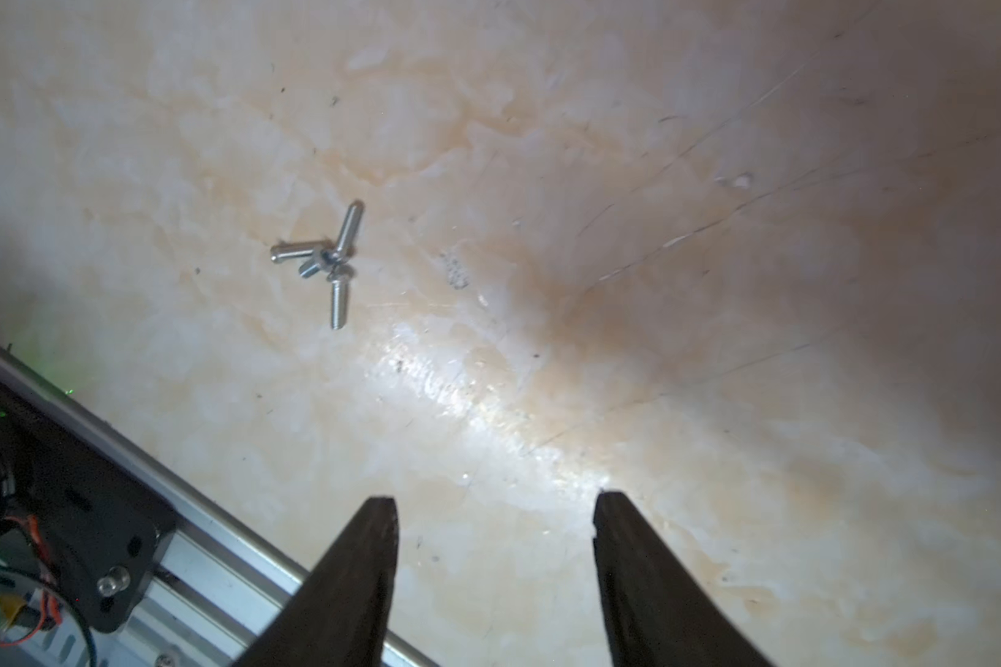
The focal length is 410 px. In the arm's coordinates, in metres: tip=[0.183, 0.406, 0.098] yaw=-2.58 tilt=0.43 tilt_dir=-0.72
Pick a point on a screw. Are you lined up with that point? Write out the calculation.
Screw: pixel (341, 275)
Where the gripper would land: (517, 405)
Error right in the picture ≈ -0.080 m
Error up in the picture ≈ 0.053 m
Picture right, in the arm's axes = (cos(yaw), sin(yaw)) = (cos(-2.58), sin(-2.58)) = (-0.846, -0.533)
Picture up, in the arm's axes = (-sin(yaw), cos(yaw)) = (0.533, -0.846)
Move = error right * picture right + error up * picture up = -0.080 * (-0.846, -0.533) + 0.053 * (0.533, -0.846) = (0.096, -0.002) m
Target = tip + move = (0.183, 0.406) + (0.096, -0.002) = (0.279, 0.404) m
Length of the move = sqrt(0.096^2 + (-0.002)^2) = 0.096 m
Lined up (within 0.02 m)? 0.096 >= 0.02, so no
